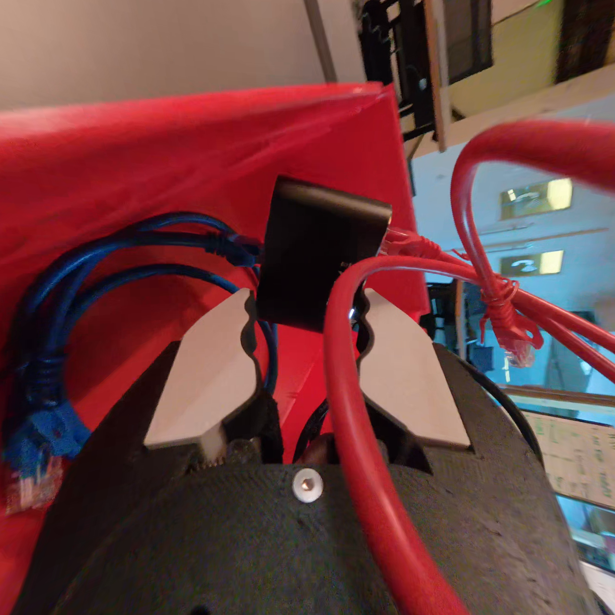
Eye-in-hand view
Prompt: How far into the scene is the red bin seen at x=166, y=150, counting from the camera?
(A) 6.0cm
(B) 9.9cm
Response: (A) 6.0cm

Prompt: Identify the one closer to the camera: the loose blue plug seen at x=33, y=466 or pixel x=319, y=20.
(A) pixel x=319, y=20
(B) the loose blue plug seen at x=33, y=466
Response: (B) the loose blue plug seen at x=33, y=466

Prompt: Work out which of pixel x=537, y=55 and the black switch seen at x=316, y=246 is closer to the camera.
(A) pixel x=537, y=55
(B) the black switch seen at x=316, y=246
Response: (B) the black switch seen at x=316, y=246

Prompt: How far back from the lens is pixel x=397, y=221?
(A) 24.4cm
(B) 53.3cm
(C) 116.3cm
(D) 254.0cm
Response: (A) 24.4cm

Prompt: Work out which of pixel x=335, y=241 and pixel x=341, y=598 is closer to the camera.
(A) pixel x=341, y=598
(B) pixel x=335, y=241
Response: (A) pixel x=341, y=598

Prompt: Please compare pixel x=236, y=84 and pixel x=129, y=251 and say which is nearer to the camera.
(A) pixel x=129, y=251
(B) pixel x=236, y=84
Response: (A) pixel x=129, y=251

